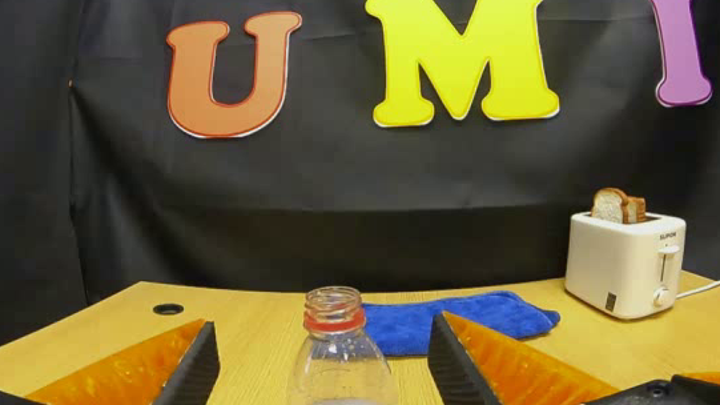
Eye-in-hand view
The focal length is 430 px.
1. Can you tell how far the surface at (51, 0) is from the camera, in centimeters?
Around 68.8 centimeters.
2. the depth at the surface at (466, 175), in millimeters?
It's about 686 millimeters away.
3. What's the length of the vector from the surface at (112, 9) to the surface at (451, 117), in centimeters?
I'd say 79.9 centimeters.
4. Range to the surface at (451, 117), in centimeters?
It's about 67.8 centimeters away.
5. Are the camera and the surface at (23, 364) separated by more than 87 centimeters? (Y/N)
N
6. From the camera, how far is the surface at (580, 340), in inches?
Close to 18.9 inches.
